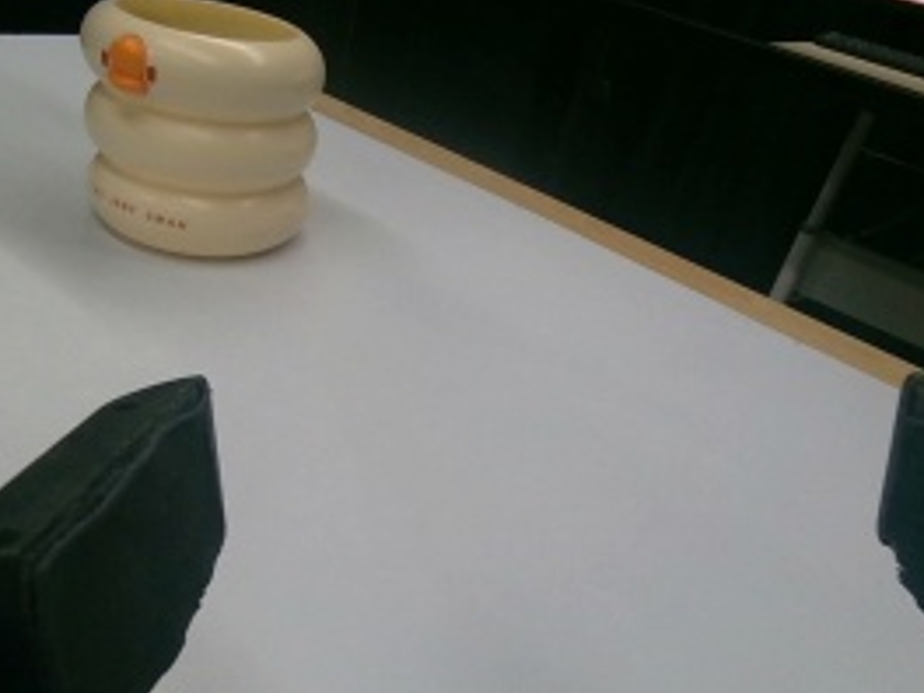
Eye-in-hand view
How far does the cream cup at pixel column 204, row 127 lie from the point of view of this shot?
Roughly 32 centimeters
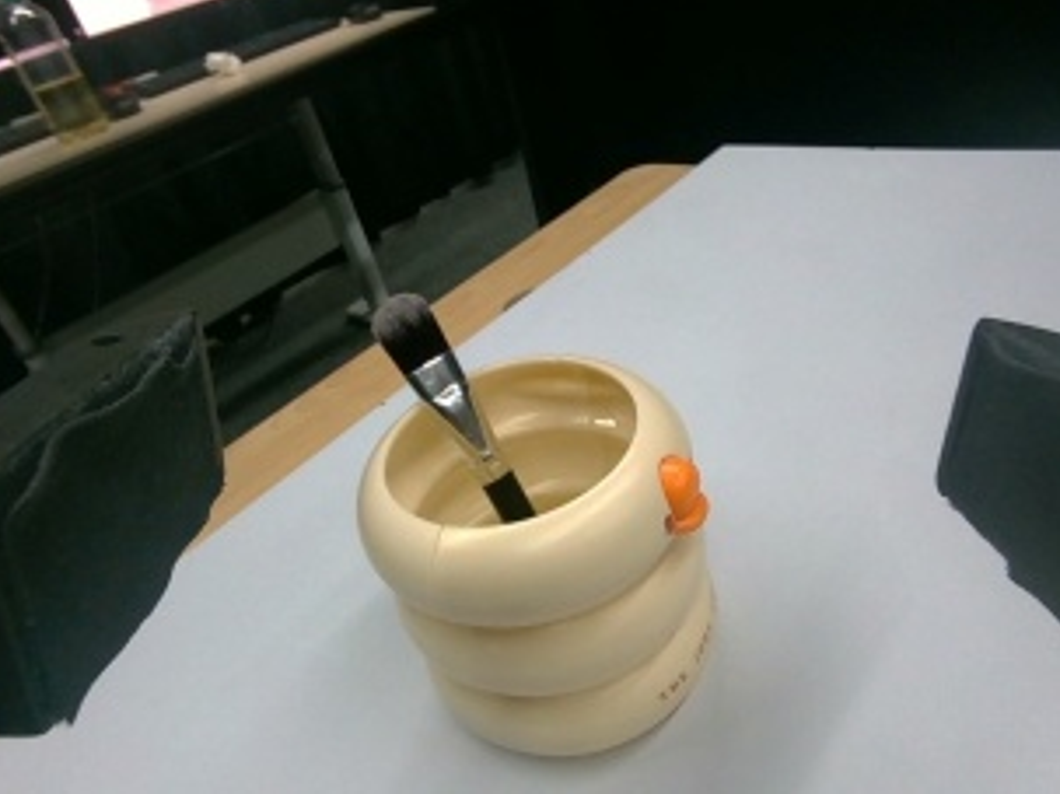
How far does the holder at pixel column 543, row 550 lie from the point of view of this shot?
Roughly 20 centimeters
